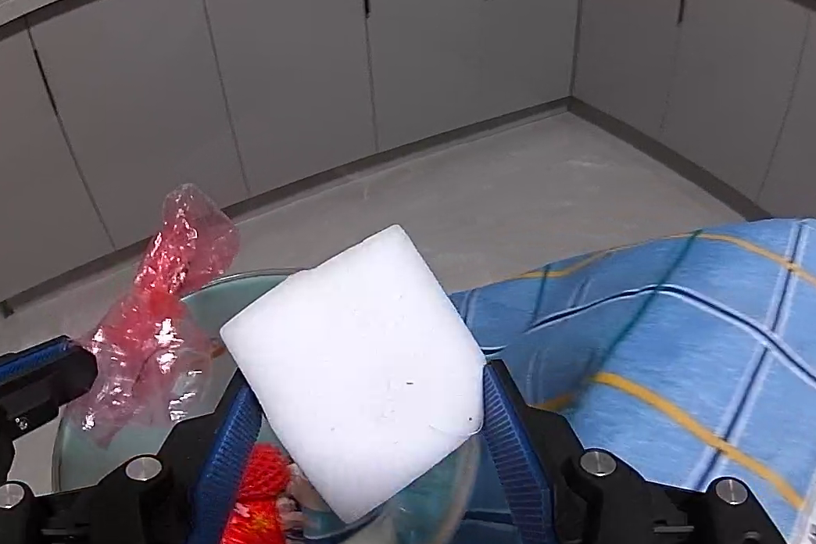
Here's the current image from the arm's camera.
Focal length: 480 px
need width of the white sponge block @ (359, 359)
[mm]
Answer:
around 52 mm
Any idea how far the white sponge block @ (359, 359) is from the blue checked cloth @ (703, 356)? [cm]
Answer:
around 19.8 cm
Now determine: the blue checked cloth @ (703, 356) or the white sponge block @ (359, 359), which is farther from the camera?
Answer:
the blue checked cloth
